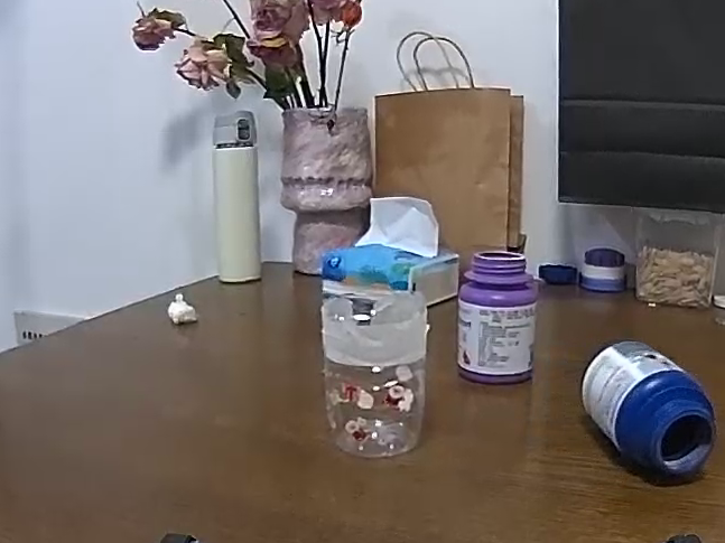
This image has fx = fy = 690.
- Looking from the camera, where would a wedge on the cup stop it from drifting sideways into the blue bottle at <652, 413>, right or left?
- right
- Trimming a strip off just one side edge, which side, left or right, would you crop to cut out the cup but keep the purple bottle at <494, 331>?
- left
- From the viewpoint of someone standing in front of the camera but facing toward the lens, on which side, right or left, does the purple bottle at <494, 331> sit relative to the blue bottle at <652, 413>?
- right
